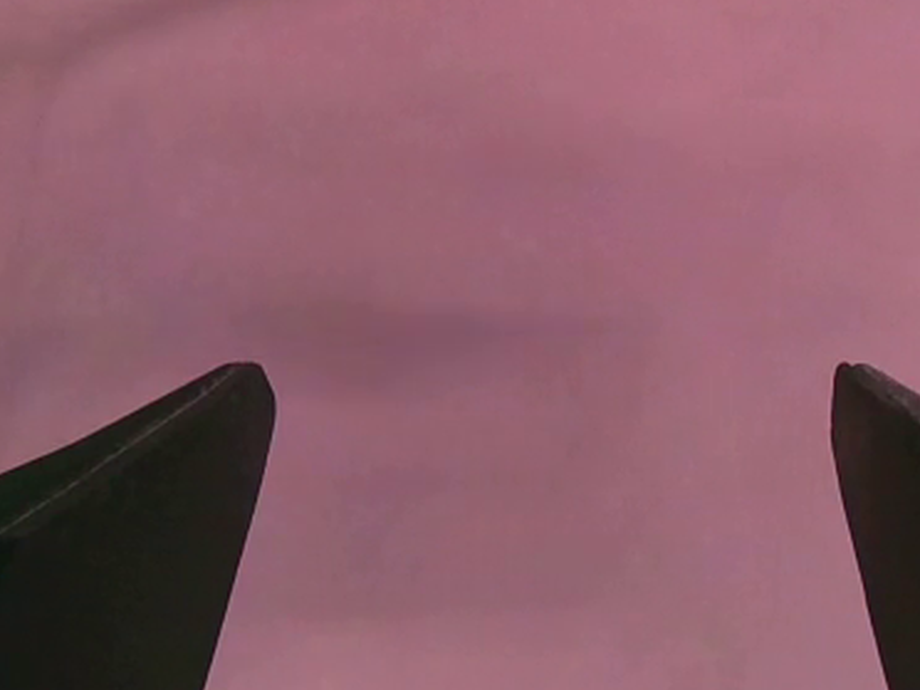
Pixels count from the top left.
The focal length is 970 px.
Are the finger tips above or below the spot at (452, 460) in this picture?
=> Above
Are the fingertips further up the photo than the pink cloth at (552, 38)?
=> No
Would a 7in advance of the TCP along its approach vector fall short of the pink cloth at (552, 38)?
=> No
